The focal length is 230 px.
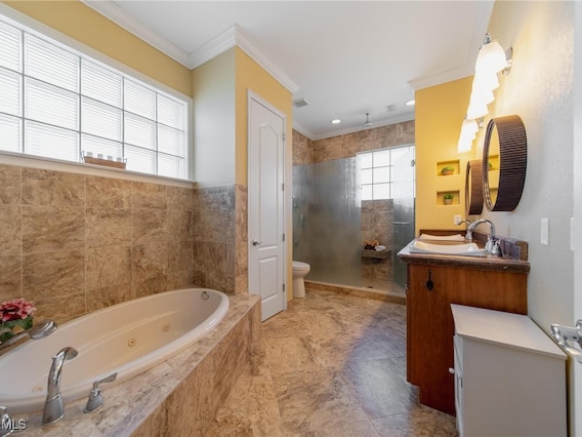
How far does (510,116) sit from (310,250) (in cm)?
284

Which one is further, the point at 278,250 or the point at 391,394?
the point at 278,250

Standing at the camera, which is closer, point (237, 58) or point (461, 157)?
point (237, 58)

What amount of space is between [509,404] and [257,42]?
2955 mm

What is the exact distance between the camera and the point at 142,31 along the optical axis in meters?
2.01

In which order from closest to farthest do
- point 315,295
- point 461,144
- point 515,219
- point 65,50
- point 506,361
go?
point 506,361 < point 515,219 < point 65,50 < point 461,144 < point 315,295

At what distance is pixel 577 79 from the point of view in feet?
1.65

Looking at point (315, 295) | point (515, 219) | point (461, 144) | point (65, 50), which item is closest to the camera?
point (515, 219)

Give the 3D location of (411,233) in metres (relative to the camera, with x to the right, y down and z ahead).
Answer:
(1.66, 0.21, 3.29)

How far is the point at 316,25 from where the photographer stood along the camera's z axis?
204 centimetres

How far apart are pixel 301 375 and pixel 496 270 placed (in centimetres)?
135

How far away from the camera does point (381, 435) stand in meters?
1.20

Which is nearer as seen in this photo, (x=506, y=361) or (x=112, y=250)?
(x=506, y=361)

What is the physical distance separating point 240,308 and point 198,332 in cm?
50

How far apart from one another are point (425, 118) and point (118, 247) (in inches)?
133

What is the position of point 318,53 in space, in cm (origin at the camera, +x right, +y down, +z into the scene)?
(27, -167, 240)

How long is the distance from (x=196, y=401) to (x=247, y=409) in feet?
1.33

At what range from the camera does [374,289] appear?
10.9ft

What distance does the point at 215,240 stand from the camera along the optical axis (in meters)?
2.26

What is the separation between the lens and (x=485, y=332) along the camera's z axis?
0.98 meters

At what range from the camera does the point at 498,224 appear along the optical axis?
1.72 meters

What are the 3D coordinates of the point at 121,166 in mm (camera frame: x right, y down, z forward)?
(-1369, -416, 1846)

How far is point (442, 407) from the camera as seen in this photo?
52.7 inches
